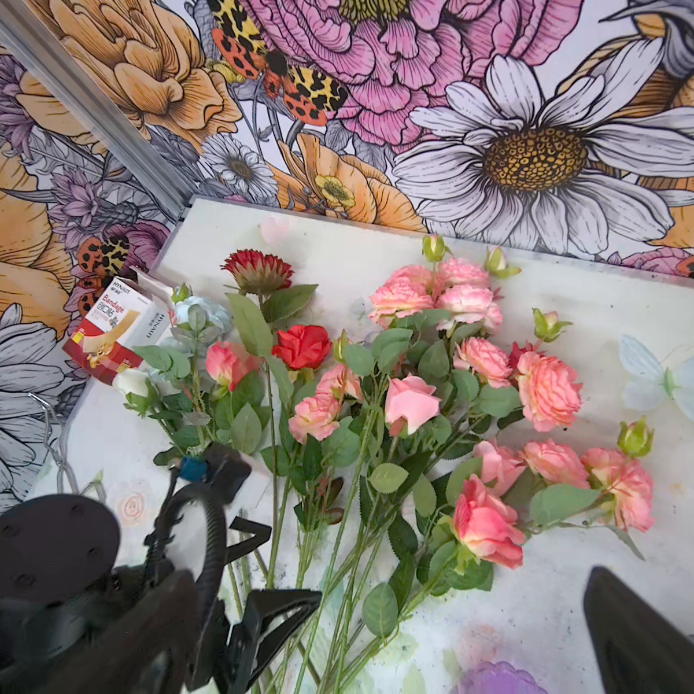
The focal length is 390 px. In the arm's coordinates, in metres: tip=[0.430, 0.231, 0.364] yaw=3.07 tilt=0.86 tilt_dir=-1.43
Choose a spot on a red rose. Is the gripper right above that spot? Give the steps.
Red rose: pixel (304, 345)
Going straight down, the gripper lands at: (464, 541)
Gap right in the picture ≈ -0.190 m
Gap up in the picture ≈ 0.207 m
Picture right, in the arm's axes = (cos(yaw), sin(yaw)) = (cos(3.07), sin(3.07)) = (-0.997, 0.072)
Picture up, in the arm's axes = (-sin(yaw), cos(yaw)) = (-0.072, -0.997)
Move = gap right · picture right + gap up · picture up = -0.190 · (-0.997, 0.072) + 0.207 · (-0.072, -0.997) = (0.175, -0.220) m
Target = tip + move = (0.430, 0.231) + (0.175, -0.220) = (0.605, 0.011) m
Length of the move = √(0.175² + (-0.220)²) = 0.281 m
Lined up (within 0.02 m)? 0.281 ≥ 0.02, so no
